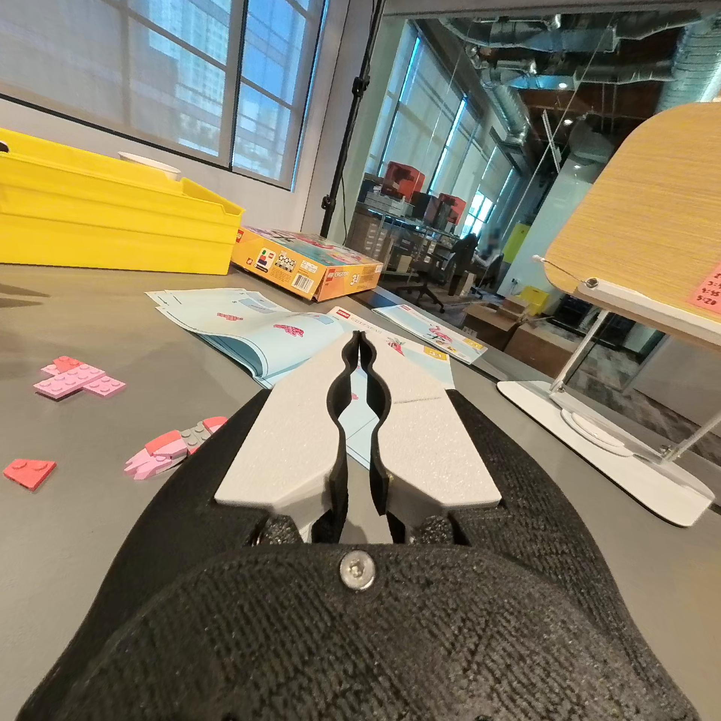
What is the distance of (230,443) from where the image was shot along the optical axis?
78 mm

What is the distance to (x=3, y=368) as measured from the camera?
0.198 m

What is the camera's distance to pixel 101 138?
2071 mm

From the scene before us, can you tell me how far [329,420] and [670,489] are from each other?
17.24 inches

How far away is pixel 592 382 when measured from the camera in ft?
10.677

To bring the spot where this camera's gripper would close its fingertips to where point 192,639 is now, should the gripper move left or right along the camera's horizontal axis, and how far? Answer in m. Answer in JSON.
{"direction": "left", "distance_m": 0.023}

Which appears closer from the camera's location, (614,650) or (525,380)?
(614,650)

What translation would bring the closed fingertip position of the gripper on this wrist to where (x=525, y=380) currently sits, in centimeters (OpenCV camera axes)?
(27.0, 4.6, 34.2)

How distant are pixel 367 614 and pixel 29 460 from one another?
0.653 ft

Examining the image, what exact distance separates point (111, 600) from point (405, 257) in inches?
181.94

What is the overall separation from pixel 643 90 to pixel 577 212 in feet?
17.294

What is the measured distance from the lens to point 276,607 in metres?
0.046

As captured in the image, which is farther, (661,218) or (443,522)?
(661,218)

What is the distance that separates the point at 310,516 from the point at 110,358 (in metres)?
0.250

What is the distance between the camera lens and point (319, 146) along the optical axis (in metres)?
3.250

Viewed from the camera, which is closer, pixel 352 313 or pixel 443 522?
pixel 443 522

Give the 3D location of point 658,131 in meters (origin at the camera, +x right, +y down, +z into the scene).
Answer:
(0.348, -0.268, 0.354)

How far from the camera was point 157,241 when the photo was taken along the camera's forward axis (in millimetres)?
382

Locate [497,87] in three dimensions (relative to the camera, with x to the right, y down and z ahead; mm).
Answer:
(1809, -3606, 3999)

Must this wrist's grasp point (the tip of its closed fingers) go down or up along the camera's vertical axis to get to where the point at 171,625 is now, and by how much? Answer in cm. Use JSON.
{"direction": "down", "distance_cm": 5.2}

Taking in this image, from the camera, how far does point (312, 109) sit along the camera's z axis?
3034mm

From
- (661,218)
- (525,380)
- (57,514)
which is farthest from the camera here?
(525,380)

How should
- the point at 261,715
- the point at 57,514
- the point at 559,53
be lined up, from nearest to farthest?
1. the point at 261,715
2. the point at 57,514
3. the point at 559,53

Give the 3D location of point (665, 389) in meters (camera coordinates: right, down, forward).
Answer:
(3.271, 0.316, 3.247)

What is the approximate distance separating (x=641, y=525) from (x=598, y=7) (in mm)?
3238

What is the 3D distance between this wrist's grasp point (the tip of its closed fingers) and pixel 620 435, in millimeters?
433

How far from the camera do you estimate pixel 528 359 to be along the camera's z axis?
263.8cm
